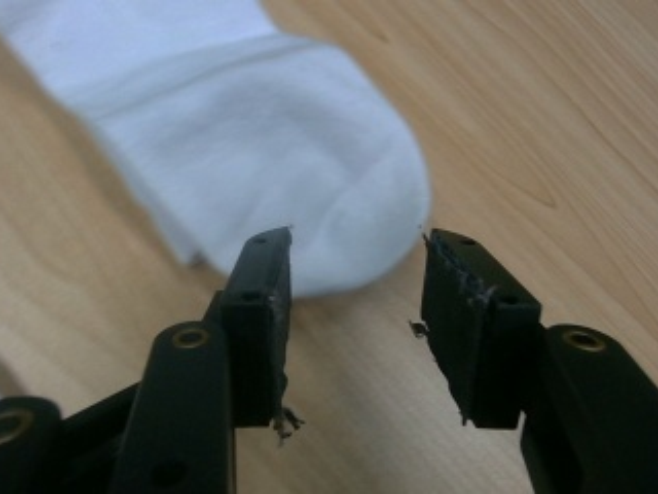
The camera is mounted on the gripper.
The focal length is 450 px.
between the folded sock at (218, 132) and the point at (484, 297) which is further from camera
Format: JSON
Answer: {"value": "folded sock at (218, 132)"}
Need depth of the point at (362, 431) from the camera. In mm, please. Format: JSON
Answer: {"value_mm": 141}
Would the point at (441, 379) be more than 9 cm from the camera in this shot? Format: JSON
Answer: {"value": true}
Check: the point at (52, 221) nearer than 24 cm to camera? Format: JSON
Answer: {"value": true}
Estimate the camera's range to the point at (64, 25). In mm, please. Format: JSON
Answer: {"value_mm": 154}
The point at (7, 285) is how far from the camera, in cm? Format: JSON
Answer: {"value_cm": 12.8}
